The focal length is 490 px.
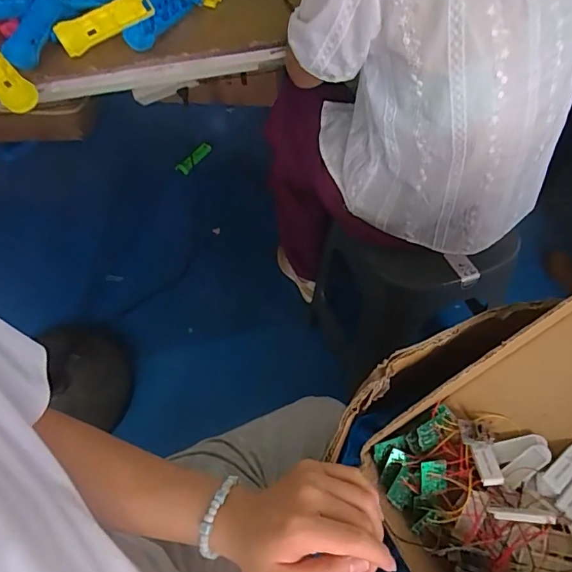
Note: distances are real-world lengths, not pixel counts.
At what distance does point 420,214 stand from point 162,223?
1.539m

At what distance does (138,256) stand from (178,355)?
0.869 metres

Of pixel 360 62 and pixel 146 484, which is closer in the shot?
pixel 146 484

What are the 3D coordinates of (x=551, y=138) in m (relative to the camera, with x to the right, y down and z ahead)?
(0.400, -0.222, 0.712)

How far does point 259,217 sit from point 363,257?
107.7cm

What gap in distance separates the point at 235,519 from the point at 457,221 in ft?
2.006

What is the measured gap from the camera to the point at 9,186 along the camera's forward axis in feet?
7.009

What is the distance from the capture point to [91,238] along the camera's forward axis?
2.213 meters

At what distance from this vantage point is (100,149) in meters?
2.062

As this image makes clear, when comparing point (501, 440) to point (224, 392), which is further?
point (224, 392)

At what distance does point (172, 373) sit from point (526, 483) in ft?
3.674

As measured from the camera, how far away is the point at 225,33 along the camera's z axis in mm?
897

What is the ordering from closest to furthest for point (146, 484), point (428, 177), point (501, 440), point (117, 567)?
point (117, 567) < point (146, 484) < point (501, 440) < point (428, 177)

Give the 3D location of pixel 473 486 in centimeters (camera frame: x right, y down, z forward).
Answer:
(18.6, 19.9, 46.9)

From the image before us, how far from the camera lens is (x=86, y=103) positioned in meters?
1.974

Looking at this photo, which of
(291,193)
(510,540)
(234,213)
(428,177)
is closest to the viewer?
(510,540)

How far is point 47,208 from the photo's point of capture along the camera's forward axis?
2189mm

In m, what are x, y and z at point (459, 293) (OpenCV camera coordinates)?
(0.333, 0.014, 0.912)

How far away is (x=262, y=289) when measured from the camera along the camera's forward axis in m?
1.517

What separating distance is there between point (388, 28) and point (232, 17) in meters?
0.462

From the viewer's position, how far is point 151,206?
212.6cm

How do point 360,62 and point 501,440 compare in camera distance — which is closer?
point 501,440

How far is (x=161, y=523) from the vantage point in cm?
39.0
